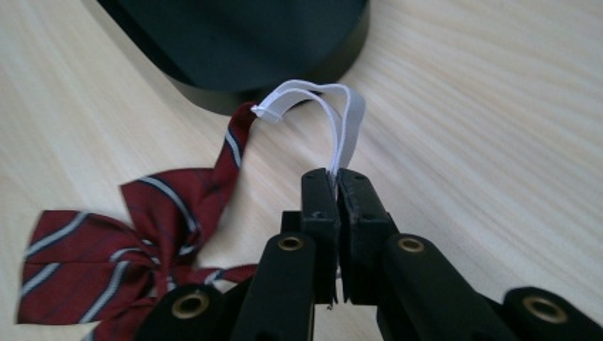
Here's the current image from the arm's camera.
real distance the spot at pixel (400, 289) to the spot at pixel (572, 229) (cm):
14.1
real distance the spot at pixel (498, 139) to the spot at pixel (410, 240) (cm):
13.1
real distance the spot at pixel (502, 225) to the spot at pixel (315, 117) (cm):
11.5
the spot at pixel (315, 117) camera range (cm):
18.9
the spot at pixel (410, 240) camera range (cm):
7.1
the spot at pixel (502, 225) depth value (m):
0.152
